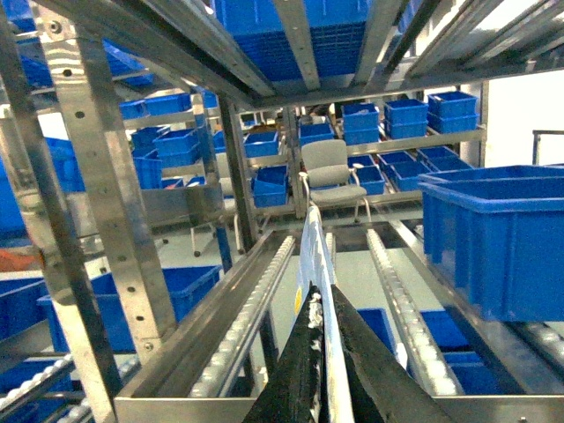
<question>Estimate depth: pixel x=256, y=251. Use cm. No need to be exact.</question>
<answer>105 cm</answer>
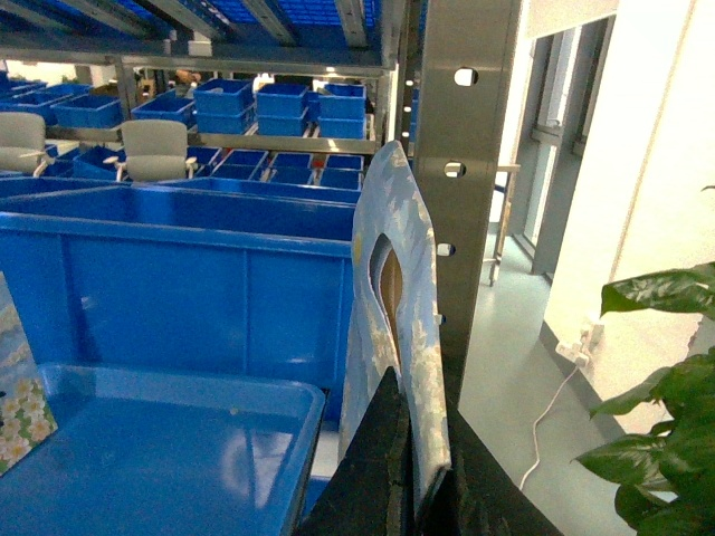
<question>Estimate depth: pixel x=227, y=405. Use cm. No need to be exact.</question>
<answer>46 cm</answer>
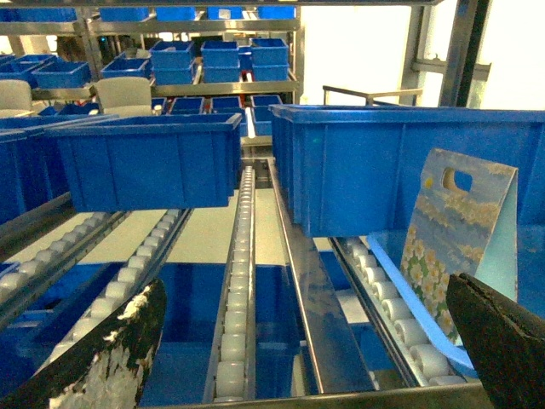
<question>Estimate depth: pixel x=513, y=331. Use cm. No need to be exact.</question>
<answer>8 cm</answer>
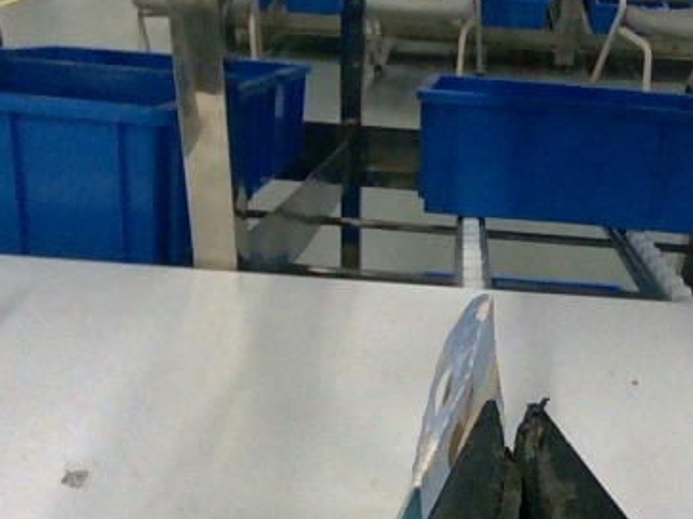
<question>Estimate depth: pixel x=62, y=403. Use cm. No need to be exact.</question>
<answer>53 cm</answer>
